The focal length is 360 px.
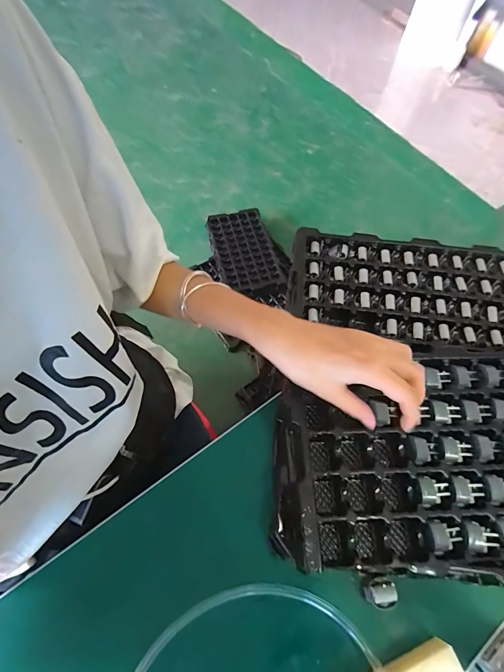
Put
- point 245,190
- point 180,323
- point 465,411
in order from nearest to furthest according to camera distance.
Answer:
point 465,411 → point 180,323 → point 245,190

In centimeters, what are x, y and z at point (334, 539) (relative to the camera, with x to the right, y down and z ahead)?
(7.5, 18.5, 32.4)

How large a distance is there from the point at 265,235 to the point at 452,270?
99.7 cm

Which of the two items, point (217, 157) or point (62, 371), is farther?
point (217, 157)

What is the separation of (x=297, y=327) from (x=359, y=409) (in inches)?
3.66

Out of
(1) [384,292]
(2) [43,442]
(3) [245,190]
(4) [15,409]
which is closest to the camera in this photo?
(4) [15,409]

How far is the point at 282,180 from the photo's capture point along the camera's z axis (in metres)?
1.71

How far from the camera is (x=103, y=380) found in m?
0.30

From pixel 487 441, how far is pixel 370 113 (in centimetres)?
200.9

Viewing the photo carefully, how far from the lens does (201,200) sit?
1560 mm

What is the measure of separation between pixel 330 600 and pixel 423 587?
0.09 meters

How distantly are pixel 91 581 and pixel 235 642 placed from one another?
14.8cm

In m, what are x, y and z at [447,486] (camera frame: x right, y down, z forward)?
(0.182, 0.141, 0.332)

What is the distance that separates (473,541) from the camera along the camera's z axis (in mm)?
319

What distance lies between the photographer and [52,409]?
300 mm

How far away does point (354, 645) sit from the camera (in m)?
0.32

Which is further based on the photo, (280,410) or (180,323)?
(180,323)

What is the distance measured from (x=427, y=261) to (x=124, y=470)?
18.49 inches

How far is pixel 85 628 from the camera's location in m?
0.32

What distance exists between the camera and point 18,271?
0.743 ft

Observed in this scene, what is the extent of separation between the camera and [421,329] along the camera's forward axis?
442 mm

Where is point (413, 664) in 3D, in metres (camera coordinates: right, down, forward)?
(0.136, 0.275, 0.299)

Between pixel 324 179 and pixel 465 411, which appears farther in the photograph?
pixel 324 179
